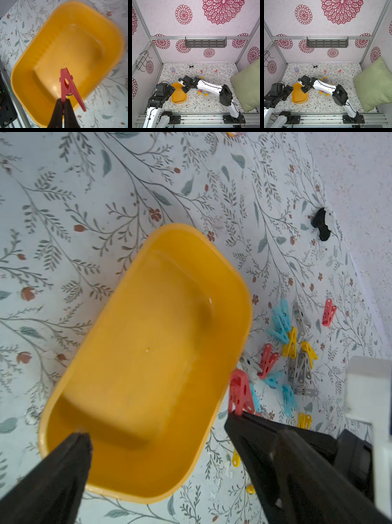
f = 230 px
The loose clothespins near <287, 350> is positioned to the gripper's right.
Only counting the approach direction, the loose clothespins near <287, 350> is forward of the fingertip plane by twelve inches.
